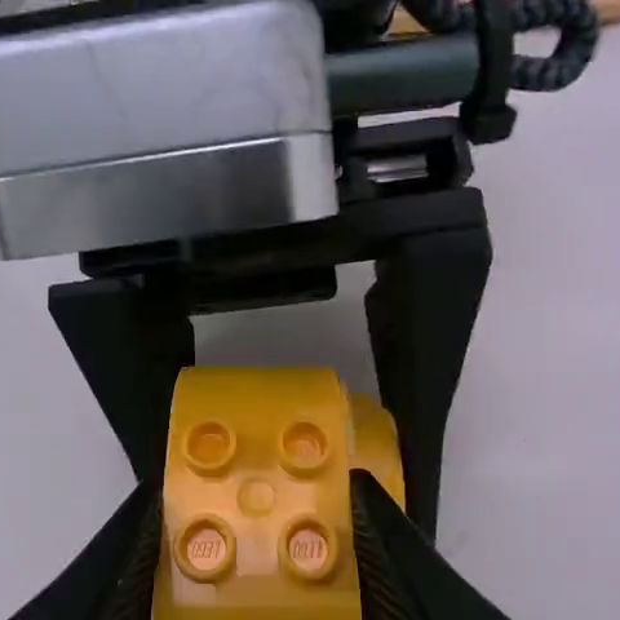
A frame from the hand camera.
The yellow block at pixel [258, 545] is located 1.2 centimetres from the end effector's fingertips.
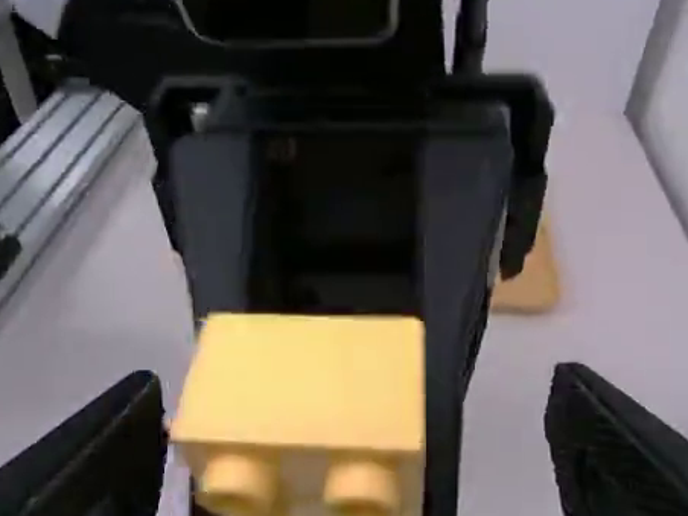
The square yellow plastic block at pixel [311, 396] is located 2.0 centimetres from the end effector's fingertips.
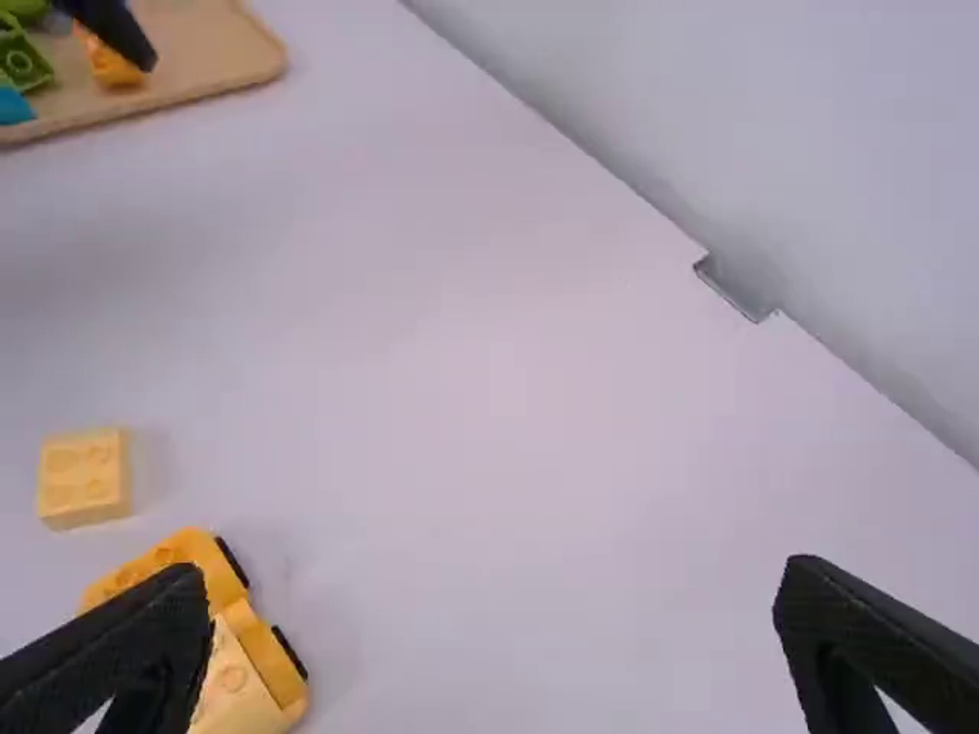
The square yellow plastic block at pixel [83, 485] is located 25.2 centimetres from the end effector's fingertips.
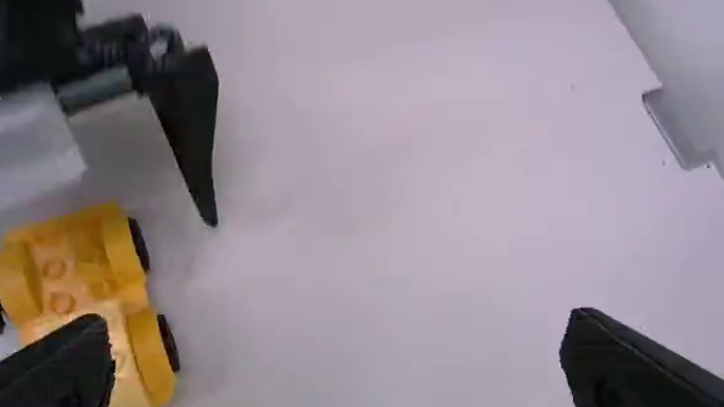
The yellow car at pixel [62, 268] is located 16.7 centimetres from the end effector's fingertips.
